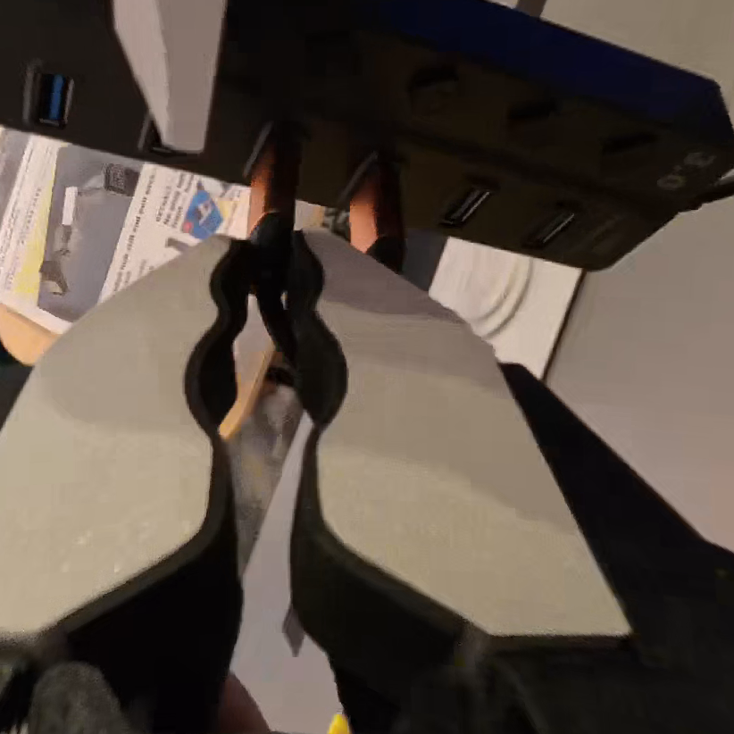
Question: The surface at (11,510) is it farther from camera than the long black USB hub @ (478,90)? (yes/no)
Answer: No

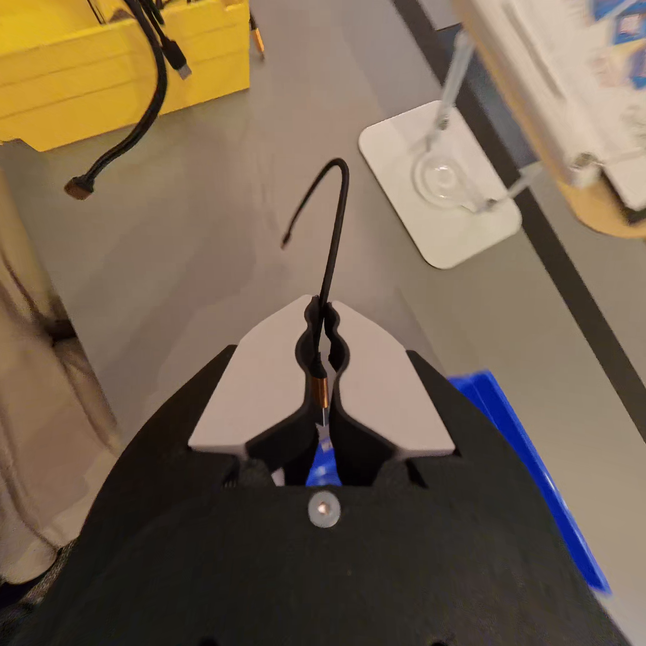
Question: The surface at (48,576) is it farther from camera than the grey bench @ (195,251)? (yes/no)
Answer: Yes

